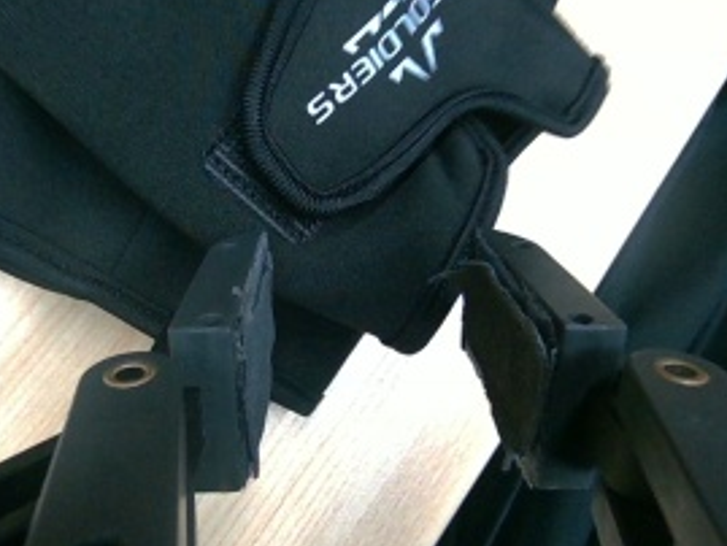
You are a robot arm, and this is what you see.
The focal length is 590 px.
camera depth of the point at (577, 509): 7.5 inches
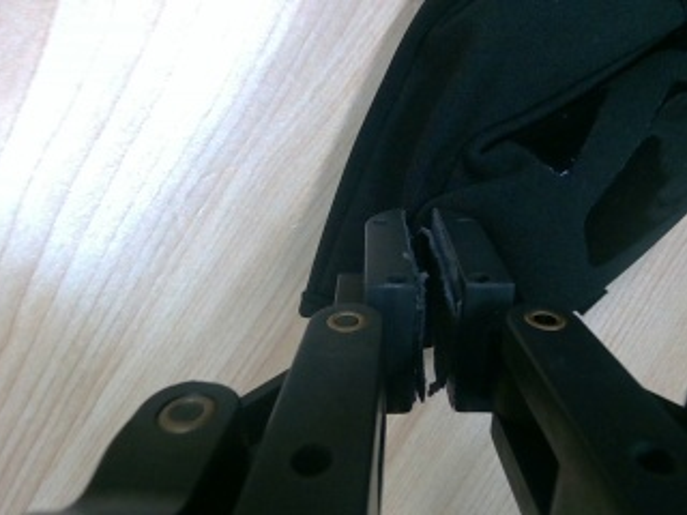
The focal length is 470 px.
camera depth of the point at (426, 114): 5.0 inches
